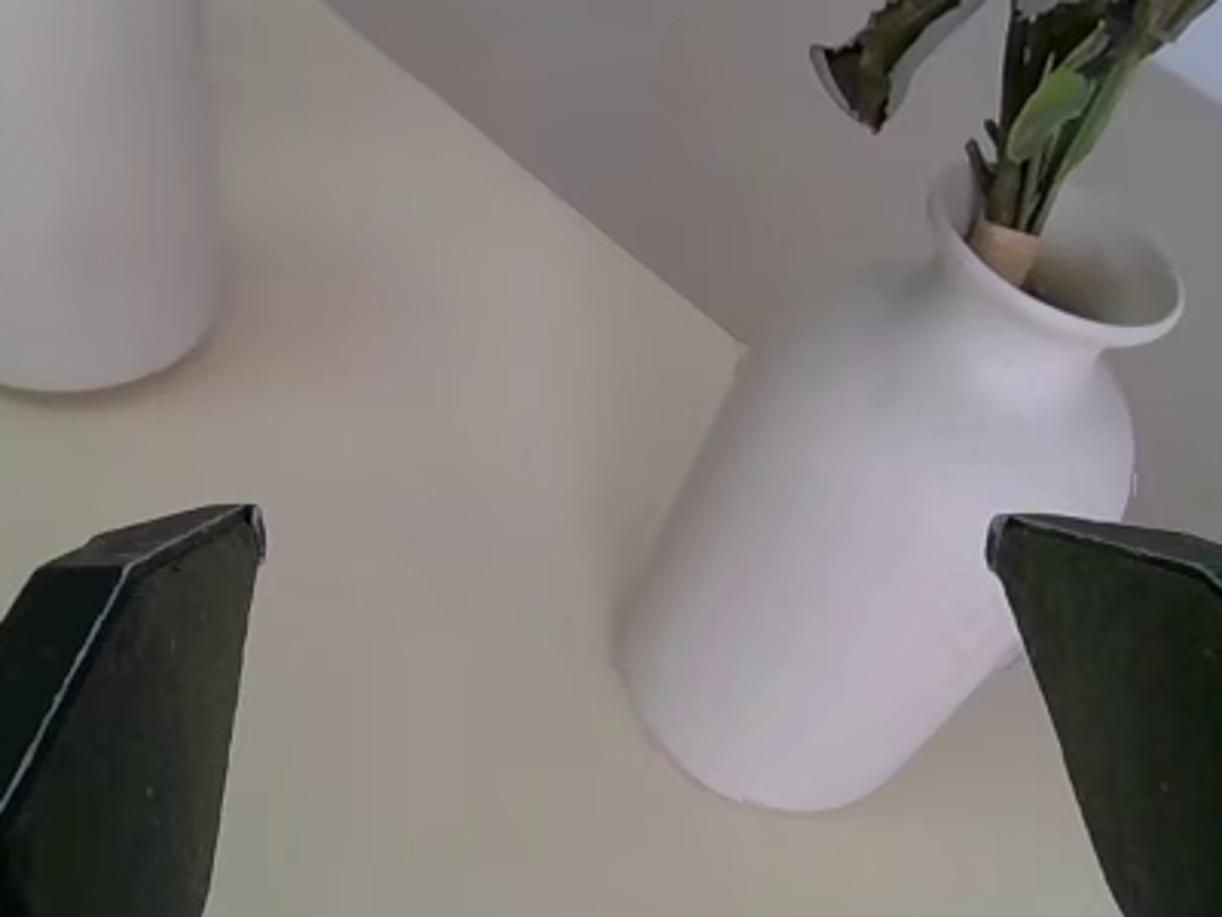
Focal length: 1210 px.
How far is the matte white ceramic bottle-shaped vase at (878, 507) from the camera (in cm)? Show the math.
Physical size ≈ 14.8 cm
Edges: (681, 762), (1107, 215)
Apparent size = √((1107 − 681)² + (762 − 215)²) = 693 px
Distance from the camera = focal length × physical size ÷ apparent size = 1210 × 14.8 ÷ 693 = 25.8 cm
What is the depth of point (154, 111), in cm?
27.2
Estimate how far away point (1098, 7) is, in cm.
17.8
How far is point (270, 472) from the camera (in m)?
0.313
